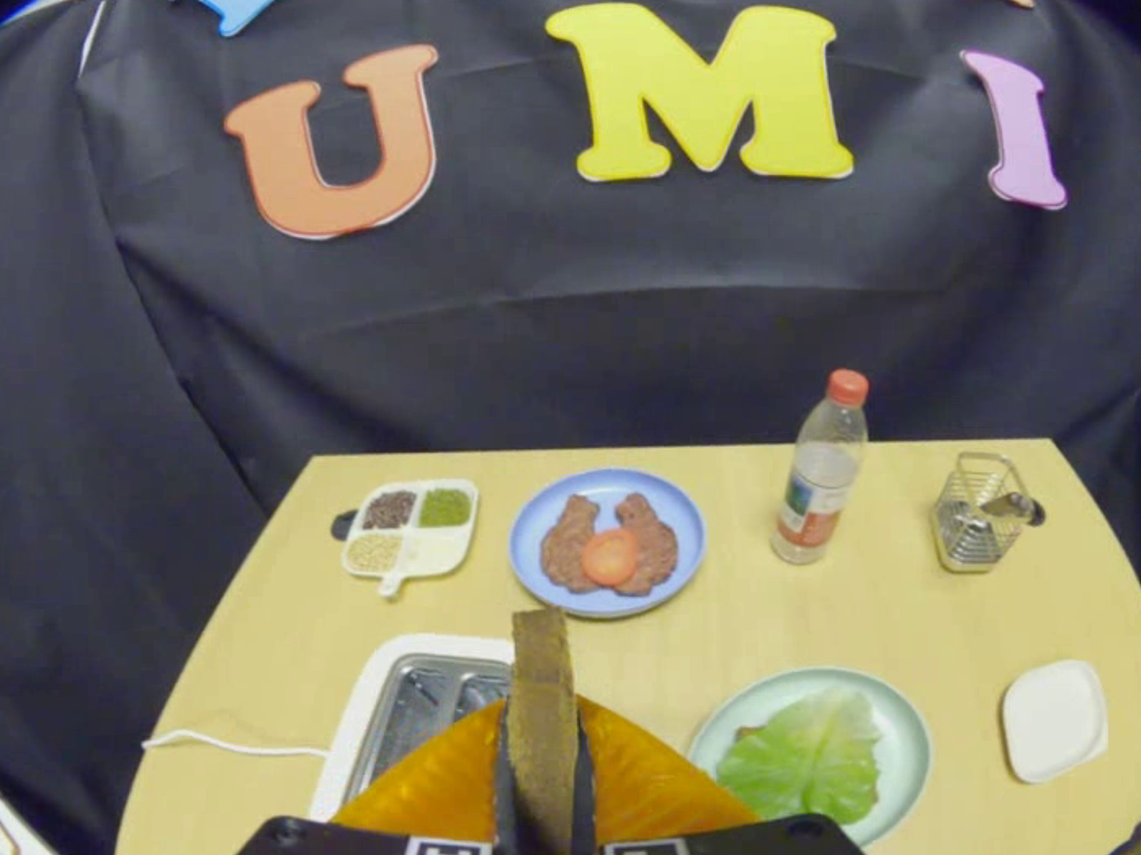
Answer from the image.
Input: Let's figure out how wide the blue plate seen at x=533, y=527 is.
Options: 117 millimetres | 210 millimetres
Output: 210 millimetres
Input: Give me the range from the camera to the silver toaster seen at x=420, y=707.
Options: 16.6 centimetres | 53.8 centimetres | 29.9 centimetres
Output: 29.9 centimetres
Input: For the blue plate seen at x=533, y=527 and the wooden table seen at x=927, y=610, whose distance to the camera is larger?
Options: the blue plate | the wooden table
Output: the blue plate
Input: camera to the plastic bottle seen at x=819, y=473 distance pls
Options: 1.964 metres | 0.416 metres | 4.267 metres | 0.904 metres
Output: 0.416 metres
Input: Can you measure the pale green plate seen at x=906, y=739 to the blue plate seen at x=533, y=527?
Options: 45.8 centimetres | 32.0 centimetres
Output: 45.8 centimetres
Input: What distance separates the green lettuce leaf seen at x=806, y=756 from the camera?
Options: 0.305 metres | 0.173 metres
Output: 0.305 metres
